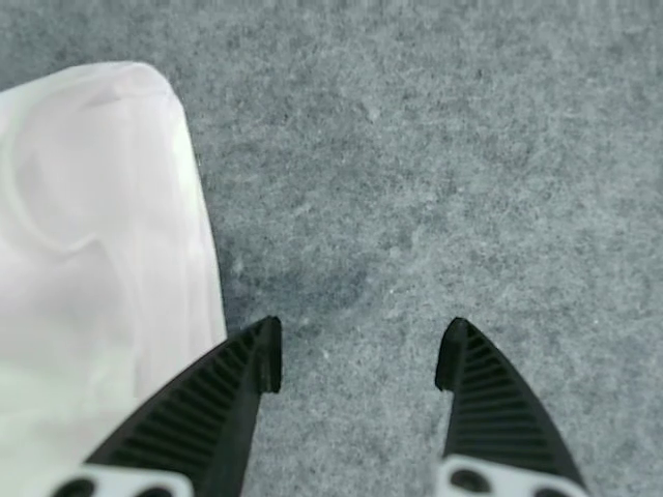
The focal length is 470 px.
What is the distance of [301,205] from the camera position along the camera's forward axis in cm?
16.9

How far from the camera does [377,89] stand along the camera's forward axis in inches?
6.83

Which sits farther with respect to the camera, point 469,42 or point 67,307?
point 469,42

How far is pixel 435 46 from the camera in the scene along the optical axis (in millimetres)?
175

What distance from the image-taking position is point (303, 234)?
0.550 feet

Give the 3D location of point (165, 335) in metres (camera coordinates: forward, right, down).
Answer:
(0.146, -0.050, 0.028)

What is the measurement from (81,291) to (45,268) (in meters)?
0.01

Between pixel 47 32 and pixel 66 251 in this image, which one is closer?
pixel 66 251

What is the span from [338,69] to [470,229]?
76 millimetres

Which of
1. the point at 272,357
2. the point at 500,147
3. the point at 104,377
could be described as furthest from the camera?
the point at 500,147

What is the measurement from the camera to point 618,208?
163 mm

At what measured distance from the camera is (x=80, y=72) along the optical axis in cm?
15.6

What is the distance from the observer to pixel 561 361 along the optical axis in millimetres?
157

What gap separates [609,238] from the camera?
16.2 centimetres

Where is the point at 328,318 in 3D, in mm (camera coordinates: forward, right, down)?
(163, 1, 26)

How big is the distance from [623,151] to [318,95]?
11.0 cm

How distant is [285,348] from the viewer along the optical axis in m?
0.16

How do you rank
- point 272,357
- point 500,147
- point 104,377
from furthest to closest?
point 500,147 → point 104,377 → point 272,357

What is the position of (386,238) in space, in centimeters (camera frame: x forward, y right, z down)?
(16.5, 2.1, -0.2)

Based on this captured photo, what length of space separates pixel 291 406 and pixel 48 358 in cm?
7.7

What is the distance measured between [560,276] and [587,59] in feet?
0.26

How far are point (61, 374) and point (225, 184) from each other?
3.16 inches

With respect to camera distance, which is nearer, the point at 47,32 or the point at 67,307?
the point at 67,307
